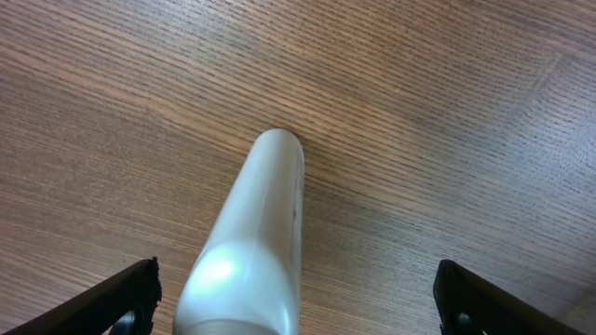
Prompt: Is the distance from the camera to pixel (67, 261) smaller than the distance from the camera to pixel (500, 64)? Answer yes or no.
Response: no

Prompt: Depth-wise, which is further back, pixel (205, 225) or pixel (413, 63)?
Response: Pixel (205, 225) is farther.

Prompt: What distance separates pixel (480, 72) from pixel (413, 63)? Use centimetres.
Response: Around 3.1 centimeters, point to point.

Prompt: Estimate the distance between the camera and pixel (77, 73). Use centimetres.
Response: Maybe 14.5 centimeters.

Prompt: Measure the straight-line distance from pixel (297, 57) to pixel (67, 261). Use centimetres.
Response: It's about 19.9 centimeters.

Prompt: Depth to pixel (480, 72), please. Use centimetres.
Response: Depth: 13.5 centimeters.

